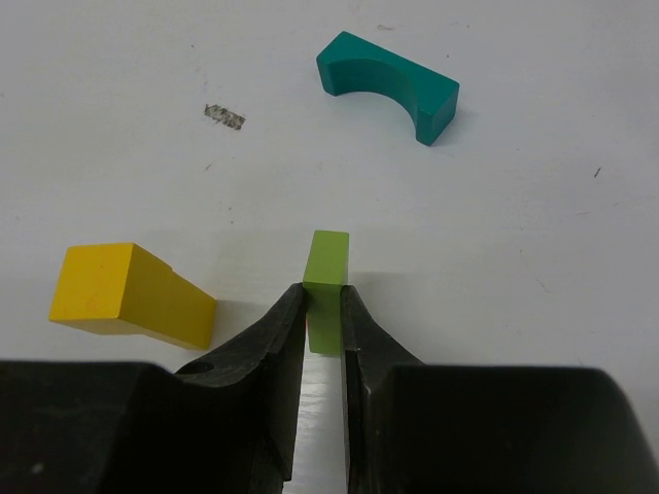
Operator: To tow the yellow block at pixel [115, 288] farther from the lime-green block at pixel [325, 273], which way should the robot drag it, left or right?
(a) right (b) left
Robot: (b)
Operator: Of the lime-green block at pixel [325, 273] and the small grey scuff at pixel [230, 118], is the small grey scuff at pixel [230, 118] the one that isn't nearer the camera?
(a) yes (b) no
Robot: (a)
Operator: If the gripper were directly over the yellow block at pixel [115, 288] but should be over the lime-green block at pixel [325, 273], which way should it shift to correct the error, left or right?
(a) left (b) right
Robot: (b)
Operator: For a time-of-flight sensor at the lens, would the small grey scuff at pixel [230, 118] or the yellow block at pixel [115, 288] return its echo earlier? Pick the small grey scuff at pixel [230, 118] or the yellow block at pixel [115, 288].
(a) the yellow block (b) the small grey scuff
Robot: (a)
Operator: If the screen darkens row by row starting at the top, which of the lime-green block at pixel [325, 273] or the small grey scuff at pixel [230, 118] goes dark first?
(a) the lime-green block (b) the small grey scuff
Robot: (b)
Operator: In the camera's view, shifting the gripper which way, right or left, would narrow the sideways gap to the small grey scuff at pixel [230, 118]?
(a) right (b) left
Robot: (b)
